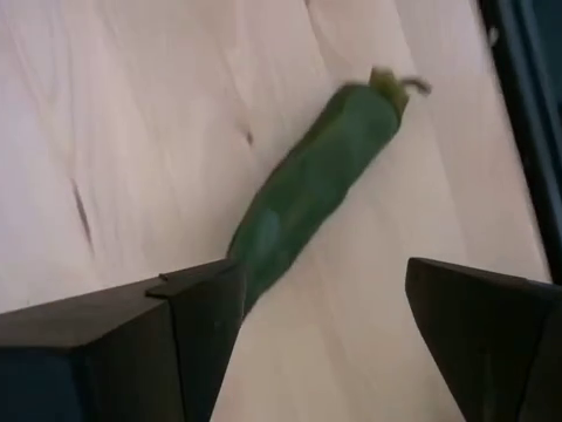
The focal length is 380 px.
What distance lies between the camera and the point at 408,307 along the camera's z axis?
0.720ft

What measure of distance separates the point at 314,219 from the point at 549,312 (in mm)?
140

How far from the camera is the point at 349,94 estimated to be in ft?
0.663

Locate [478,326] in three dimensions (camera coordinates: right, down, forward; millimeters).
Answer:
(41, 24, 77)

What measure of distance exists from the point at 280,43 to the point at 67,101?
0.120m

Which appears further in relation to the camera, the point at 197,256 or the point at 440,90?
the point at 440,90

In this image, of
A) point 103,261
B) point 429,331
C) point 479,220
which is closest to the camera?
point 429,331

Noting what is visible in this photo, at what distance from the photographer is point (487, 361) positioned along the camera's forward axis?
0.243ft

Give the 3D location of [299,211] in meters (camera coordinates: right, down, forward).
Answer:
(0.009, 0.000, 0.193)

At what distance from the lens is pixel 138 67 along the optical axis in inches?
8.12

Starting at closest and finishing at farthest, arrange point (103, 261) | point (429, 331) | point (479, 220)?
1. point (429, 331)
2. point (103, 261)
3. point (479, 220)

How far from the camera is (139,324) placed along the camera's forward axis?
0.168 feet

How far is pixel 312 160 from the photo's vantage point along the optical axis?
19.6 cm

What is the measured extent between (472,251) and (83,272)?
0.222m

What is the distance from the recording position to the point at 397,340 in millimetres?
216

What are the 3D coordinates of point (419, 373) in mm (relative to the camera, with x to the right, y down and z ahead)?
(81, 94, 216)

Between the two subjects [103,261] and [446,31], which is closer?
[103,261]

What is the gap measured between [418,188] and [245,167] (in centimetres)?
10.6

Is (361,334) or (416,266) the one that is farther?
(361,334)

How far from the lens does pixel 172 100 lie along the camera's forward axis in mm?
209

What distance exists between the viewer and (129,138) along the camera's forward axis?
20.3 cm

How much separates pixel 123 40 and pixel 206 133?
65 mm

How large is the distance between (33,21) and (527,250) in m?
0.314
